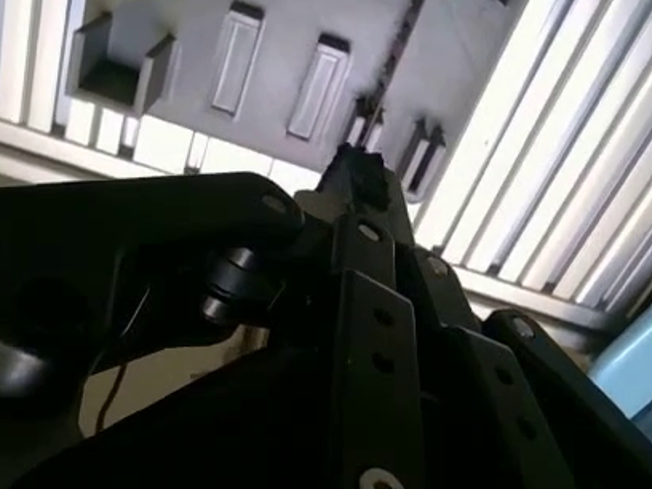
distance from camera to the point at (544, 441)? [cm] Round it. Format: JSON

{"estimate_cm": 8}

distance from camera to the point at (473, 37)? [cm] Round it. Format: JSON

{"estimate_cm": 32}

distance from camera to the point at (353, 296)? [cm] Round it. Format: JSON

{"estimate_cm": 9}

